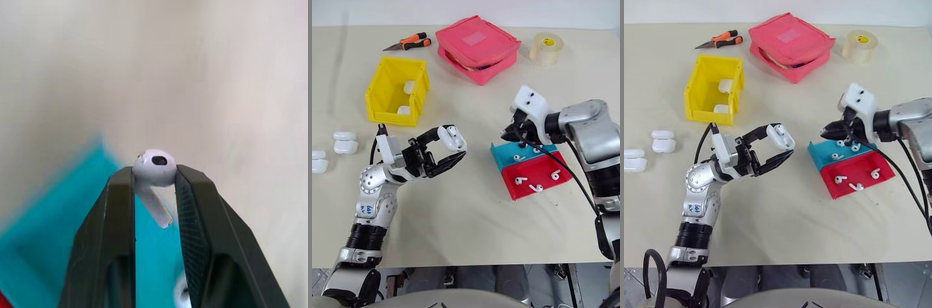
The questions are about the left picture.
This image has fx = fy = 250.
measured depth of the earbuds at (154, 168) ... 3.8 inches.
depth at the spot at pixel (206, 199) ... 2.8 inches.
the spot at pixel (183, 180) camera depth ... 3.3 inches.
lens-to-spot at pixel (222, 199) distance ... 2.9 inches.
